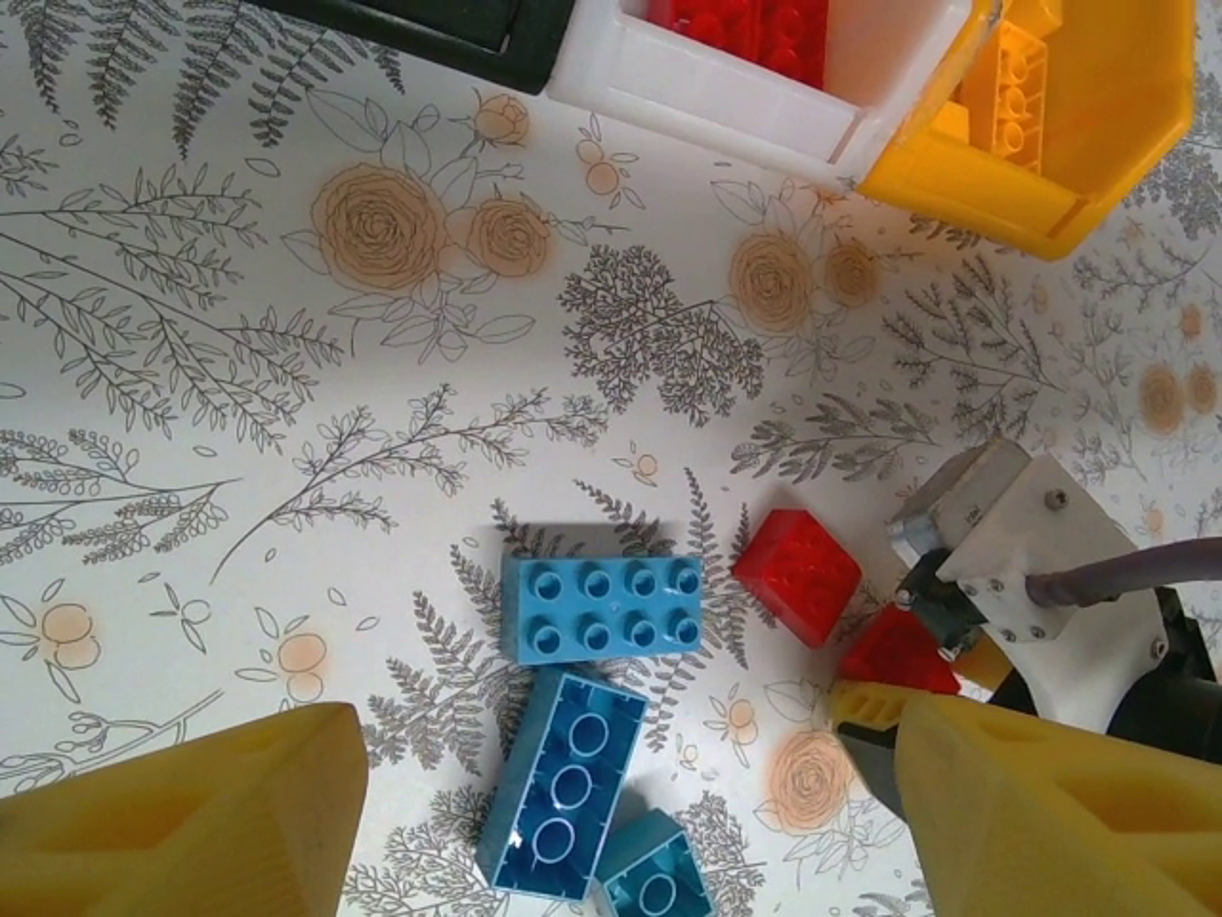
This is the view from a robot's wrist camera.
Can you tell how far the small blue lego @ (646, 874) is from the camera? 23.6 centimeters.
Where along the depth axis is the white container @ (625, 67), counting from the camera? 22.3 centimeters.
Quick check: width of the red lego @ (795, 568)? 4.2 centimeters.
